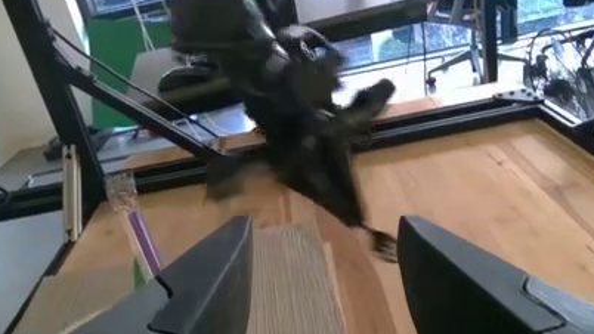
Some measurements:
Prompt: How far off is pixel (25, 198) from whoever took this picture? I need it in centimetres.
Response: approx. 82.2 cm

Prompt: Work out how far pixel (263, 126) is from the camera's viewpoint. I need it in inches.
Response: approx. 15.0 in

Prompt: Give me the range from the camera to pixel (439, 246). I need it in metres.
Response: approx. 0.088 m

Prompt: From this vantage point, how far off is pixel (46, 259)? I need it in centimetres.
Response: approx. 67.3 cm

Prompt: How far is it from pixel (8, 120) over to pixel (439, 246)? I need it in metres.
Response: approx. 3.971 m

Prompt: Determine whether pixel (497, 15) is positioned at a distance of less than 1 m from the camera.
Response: no

